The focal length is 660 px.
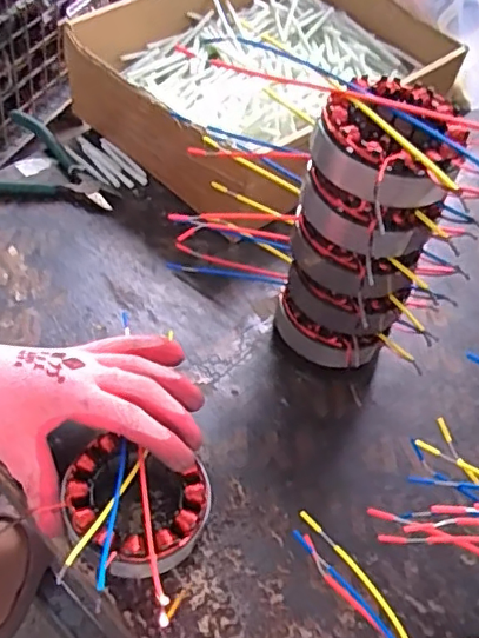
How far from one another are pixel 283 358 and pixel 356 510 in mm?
131

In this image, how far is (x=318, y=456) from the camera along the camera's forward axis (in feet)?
1.506

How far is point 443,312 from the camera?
22.06 inches

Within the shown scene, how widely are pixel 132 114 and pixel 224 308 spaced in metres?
0.193

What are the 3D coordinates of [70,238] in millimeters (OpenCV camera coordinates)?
(-144, -67, 556)

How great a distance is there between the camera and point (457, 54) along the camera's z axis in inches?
25.81

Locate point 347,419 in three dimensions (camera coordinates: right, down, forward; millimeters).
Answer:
(78, 74, 480)

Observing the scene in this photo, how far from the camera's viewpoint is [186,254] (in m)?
0.549

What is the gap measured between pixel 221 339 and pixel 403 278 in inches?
5.76

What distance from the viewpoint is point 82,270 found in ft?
1.754

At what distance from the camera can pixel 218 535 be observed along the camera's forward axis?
1.347 feet

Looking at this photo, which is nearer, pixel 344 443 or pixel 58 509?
pixel 58 509

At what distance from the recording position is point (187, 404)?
1.387ft

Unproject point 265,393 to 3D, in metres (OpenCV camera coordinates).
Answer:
(0.018, 0.056, 0.487)

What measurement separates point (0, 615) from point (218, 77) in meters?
0.612

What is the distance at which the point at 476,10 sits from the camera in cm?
64.7

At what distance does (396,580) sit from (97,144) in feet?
1.515

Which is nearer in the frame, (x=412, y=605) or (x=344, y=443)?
(x=412, y=605)

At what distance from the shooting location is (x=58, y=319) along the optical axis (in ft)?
1.641

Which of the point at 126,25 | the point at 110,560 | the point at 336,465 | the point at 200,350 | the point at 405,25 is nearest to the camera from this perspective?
the point at 110,560

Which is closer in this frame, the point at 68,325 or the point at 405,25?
the point at 68,325

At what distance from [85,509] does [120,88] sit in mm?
366

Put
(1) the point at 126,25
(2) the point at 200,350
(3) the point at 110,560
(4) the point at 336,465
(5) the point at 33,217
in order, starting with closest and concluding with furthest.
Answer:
(3) the point at 110,560, (4) the point at 336,465, (2) the point at 200,350, (5) the point at 33,217, (1) the point at 126,25
